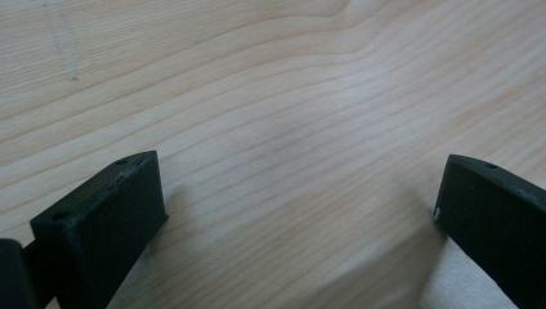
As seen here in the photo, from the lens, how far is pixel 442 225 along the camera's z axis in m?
0.091

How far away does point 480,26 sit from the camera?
0.134 m

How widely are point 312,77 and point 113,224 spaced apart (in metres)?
0.092

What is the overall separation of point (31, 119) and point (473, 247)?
0.515ft

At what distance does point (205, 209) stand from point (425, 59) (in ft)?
0.374

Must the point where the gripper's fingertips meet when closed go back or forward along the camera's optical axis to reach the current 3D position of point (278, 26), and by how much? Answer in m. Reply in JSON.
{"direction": "forward", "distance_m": 0.019}

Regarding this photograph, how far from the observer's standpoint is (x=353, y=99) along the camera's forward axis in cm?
11.5

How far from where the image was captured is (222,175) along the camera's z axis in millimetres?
101

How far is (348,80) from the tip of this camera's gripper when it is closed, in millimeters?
46

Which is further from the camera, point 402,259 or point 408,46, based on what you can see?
point 408,46

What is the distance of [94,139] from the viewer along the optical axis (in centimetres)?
10.6

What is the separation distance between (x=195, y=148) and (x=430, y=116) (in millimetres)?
94

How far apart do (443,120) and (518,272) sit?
0.217 feet

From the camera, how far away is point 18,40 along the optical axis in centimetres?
12.7

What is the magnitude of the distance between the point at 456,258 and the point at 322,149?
5.6 centimetres

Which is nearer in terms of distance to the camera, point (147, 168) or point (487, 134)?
point (147, 168)

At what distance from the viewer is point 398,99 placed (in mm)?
116

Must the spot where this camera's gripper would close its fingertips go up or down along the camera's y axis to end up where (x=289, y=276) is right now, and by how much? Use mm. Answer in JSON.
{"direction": "down", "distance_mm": 31}

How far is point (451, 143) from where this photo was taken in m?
0.107

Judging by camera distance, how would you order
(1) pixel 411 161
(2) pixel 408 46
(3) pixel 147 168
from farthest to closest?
(2) pixel 408 46, (1) pixel 411 161, (3) pixel 147 168

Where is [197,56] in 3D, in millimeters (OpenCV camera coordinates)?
(-34, -44, 124)

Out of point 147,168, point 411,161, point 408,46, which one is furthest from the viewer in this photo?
point 408,46

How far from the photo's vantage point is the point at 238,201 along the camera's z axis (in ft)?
0.319

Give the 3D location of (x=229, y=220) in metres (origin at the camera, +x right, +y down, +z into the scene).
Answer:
(-0.015, 0.022, 0.094)

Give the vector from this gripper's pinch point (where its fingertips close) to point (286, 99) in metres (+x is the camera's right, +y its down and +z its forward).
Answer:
(-0.004, -0.030, 0.002)

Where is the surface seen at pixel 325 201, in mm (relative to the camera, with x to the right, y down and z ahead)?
(18, 16, 97)
